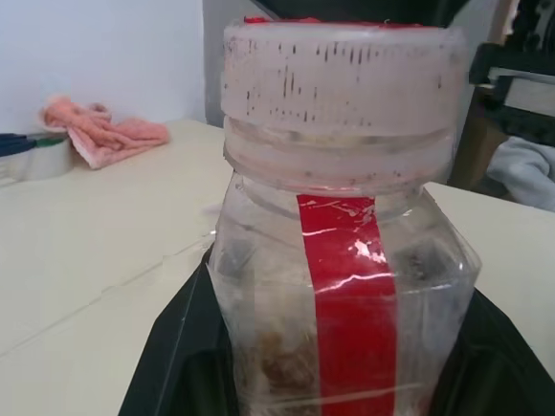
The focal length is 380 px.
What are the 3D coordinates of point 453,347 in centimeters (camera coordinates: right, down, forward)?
(3.0, 2.4, 6.3)

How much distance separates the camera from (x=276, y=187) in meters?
0.062

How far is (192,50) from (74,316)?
675 millimetres

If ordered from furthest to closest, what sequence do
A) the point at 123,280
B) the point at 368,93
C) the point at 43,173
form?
1. the point at 43,173
2. the point at 123,280
3. the point at 368,93

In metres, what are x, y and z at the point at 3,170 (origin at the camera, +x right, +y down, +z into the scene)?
(-0.377, -0.051, 0.524)

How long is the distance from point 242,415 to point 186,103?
86.3 centimetres

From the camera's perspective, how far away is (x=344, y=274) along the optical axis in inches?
2.23

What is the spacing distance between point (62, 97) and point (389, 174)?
65.0 centimetres

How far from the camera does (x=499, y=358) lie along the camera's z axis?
0.059 metres

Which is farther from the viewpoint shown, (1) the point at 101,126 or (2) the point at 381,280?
(1) the point at 101,126

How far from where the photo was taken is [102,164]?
591 millimetres

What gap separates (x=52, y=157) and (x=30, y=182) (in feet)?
0.149

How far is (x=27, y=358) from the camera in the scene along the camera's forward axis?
26.6 centimetres

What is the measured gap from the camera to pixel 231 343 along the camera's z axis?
64mm

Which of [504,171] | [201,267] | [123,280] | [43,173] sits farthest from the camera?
[504,171]

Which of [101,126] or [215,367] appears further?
[101,126]

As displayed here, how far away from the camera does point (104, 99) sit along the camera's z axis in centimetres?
69.5

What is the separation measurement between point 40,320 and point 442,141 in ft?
1.093

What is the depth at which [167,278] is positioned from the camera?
1.151ft

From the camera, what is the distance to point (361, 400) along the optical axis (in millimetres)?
60

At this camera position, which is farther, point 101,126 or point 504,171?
point 504,171

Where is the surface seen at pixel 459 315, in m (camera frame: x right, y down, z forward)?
(0.031, 0.018, 0.062)
